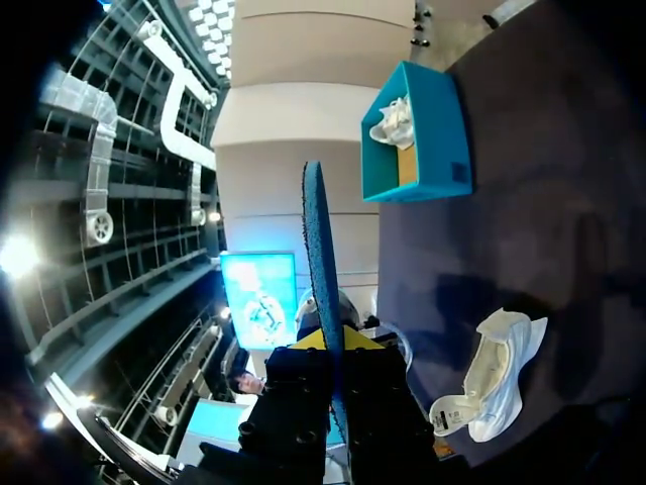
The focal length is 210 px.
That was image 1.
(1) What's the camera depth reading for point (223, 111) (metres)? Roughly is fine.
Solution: 1.4
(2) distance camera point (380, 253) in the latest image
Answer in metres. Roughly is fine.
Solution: 0.9
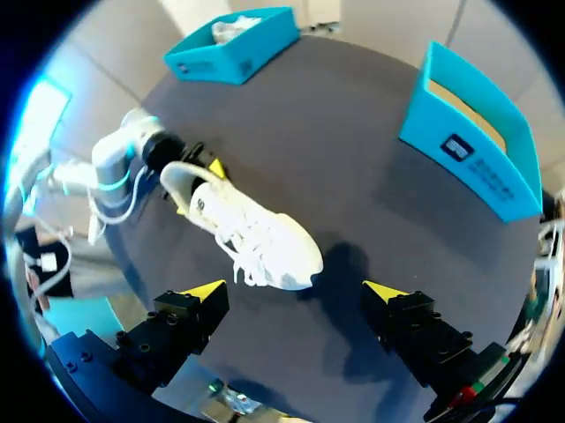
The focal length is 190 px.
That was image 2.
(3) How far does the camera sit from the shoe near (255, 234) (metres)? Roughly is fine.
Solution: 0.2
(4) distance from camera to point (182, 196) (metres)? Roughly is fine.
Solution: 0.3
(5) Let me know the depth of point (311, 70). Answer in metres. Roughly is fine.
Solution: 0.4
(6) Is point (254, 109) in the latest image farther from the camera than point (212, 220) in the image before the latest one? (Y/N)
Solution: N
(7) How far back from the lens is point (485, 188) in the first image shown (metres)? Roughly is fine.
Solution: 0.3
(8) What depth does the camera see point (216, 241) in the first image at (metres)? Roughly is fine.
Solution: 6.0
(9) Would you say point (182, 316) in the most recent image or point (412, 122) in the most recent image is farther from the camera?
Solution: point (412, 122) in the most recent image
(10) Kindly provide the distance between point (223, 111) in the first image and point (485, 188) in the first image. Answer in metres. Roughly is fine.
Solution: 2.0
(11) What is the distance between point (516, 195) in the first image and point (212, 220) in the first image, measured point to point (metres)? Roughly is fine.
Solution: 7.1
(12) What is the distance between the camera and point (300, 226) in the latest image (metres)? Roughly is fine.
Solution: 0.3
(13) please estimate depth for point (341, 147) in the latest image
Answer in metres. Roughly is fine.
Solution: 0.3
